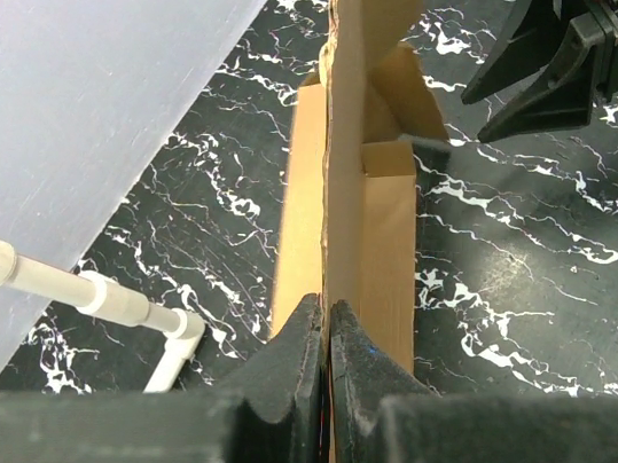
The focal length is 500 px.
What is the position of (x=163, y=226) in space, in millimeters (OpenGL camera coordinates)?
(-191, 6, -667)

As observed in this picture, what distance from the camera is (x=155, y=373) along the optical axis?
1.861ft

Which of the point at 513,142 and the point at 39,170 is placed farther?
the point at 39,170

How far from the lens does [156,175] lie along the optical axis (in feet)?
2.299

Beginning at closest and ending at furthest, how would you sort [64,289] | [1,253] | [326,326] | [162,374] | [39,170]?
[326,326] < [1,253] < [64,289] < [162,374] < [39,170]

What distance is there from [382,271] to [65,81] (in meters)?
0.421

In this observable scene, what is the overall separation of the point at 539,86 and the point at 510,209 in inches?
7.46

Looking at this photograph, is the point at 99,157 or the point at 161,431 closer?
the point at 161,431

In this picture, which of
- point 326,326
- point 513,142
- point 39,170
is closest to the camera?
point 326,326

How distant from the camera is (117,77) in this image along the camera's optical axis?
63.0 cm

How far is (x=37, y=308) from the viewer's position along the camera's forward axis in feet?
2.258

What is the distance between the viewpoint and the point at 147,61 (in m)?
0.651

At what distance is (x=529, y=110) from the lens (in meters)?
0.358

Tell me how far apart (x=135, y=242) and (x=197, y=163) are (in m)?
0.134

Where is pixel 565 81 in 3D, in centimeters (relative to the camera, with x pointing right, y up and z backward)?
(17.2, 10.0, -32.5)

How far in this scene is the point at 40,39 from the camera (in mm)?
548

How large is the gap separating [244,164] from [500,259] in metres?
0.338

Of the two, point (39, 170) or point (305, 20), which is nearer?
point (39, 170)

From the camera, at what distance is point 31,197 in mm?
616

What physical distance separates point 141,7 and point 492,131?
1.499 feet

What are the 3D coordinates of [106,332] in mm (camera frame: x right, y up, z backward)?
(-259, -130, -643)

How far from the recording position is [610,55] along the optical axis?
306 millimetres

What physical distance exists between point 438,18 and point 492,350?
0.408 meters
